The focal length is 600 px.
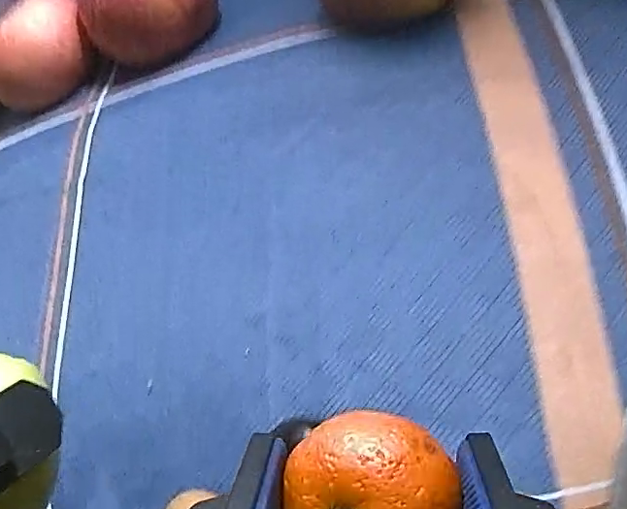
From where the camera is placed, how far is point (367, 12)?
0.848 ft

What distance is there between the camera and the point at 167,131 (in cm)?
28.0

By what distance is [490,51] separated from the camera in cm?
24.5

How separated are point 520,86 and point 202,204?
143 millimetres

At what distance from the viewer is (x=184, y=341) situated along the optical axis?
22.3cm

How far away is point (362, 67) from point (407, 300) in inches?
4.62

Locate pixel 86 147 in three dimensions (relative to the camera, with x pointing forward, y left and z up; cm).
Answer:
(29.4, 11.9, 5.7)

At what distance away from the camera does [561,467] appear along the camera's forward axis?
0.531 feet

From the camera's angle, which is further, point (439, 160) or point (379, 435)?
point (439, 160)

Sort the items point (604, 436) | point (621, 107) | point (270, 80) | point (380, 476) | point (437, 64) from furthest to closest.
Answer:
point (270, 80) → point (437, 64) → point (621, 107) → point (604, 436) → point (380, 476)

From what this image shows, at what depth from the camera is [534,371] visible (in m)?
0.178

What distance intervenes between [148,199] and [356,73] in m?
0.109

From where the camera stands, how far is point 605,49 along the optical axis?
0.229 m

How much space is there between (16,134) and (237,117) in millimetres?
157

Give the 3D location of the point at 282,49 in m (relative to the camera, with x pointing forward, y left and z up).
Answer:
(0.283, 0.016, 0.102)

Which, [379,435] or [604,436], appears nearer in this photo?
[379,435]

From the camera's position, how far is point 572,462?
161 mm

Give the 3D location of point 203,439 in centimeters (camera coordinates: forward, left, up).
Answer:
(20.2, 4.0, -6.5)

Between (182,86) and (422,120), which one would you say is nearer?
(422,120)

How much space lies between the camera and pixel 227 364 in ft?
0.699

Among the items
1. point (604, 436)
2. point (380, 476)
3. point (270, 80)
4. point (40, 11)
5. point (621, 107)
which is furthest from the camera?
point (40, 11)

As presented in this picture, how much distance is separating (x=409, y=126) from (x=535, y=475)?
5.69 inches

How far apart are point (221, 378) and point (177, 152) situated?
0.374 feet
